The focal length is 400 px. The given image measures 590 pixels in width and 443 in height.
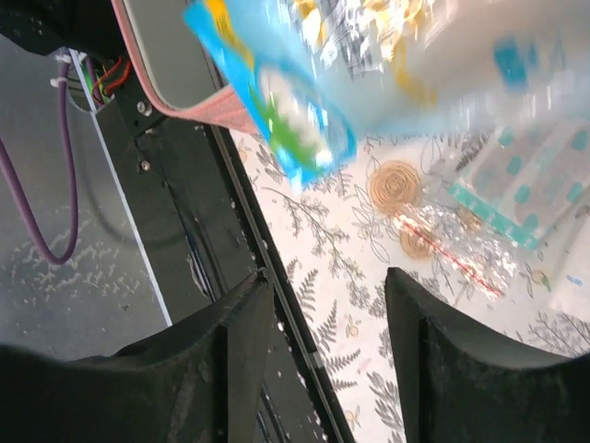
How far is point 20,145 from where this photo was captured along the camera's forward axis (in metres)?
0.508

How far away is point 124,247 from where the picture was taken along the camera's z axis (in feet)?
1.412

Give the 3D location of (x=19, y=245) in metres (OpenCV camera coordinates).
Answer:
(-0.344, 0.030, 0.529)

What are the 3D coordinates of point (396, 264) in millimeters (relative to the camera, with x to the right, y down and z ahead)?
(76, 32, 291)

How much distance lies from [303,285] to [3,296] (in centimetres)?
45.4

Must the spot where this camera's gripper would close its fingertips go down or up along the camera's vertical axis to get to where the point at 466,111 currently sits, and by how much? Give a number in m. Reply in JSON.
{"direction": "up", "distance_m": 0.056}

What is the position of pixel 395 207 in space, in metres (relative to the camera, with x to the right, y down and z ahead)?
(0.075, -0.010, 0.288)

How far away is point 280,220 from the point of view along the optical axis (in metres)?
0.339

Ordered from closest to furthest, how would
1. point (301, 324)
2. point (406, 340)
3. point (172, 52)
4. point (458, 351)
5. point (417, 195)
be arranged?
1. point (458, 351)
2. point (406, 340)
3. point (417, 195)
4. point (172, 52)
5. point (301, 324)

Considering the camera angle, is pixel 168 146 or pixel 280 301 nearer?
pixel 280 301

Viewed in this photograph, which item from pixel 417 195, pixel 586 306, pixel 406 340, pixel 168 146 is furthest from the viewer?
pixel 168 146

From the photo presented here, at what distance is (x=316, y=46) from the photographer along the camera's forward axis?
0.137 m

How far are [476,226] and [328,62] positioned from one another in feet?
0.579

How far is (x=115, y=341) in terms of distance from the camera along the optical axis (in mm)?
451

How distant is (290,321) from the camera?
342 mm

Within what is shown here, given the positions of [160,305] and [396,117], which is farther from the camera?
[160,305]

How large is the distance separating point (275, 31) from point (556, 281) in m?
0.225

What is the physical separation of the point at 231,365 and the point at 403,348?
0.049m

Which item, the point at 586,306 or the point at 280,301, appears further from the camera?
the point at 280,301

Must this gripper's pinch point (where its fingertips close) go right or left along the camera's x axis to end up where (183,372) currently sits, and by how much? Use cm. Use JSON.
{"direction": "left", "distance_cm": 3.0}

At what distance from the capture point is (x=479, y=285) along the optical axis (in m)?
0.264

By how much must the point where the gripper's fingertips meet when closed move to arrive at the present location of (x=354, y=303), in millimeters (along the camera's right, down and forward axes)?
(34, 44, 163)

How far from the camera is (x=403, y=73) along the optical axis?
12.3 cm

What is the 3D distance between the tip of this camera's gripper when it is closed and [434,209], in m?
0.155

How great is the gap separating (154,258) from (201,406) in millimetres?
361

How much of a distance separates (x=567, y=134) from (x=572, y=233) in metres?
0.062

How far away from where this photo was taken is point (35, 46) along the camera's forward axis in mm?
333
